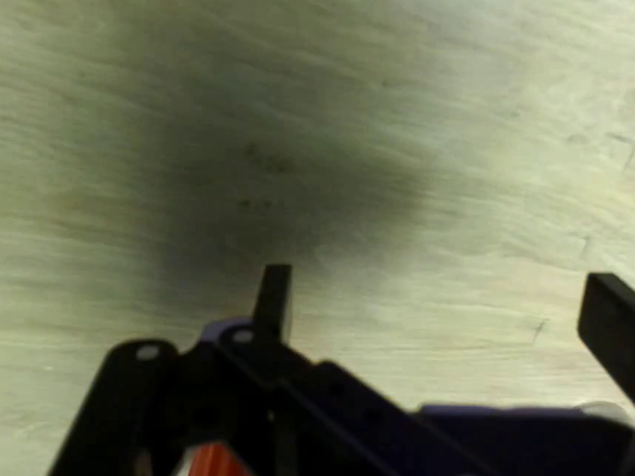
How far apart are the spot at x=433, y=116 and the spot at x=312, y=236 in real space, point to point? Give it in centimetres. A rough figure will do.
Looks like 9 cm.
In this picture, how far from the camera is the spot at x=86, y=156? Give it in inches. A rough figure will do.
Its depth is about 11 in.
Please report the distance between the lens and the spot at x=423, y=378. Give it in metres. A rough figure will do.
Somewhere near 0.36 m.
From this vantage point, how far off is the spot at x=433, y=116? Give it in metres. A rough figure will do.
Maybe 0.28 m.
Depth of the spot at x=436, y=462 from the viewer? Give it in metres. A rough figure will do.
Somewhere near 0.07 m.
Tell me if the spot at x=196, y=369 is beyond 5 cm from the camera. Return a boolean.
True
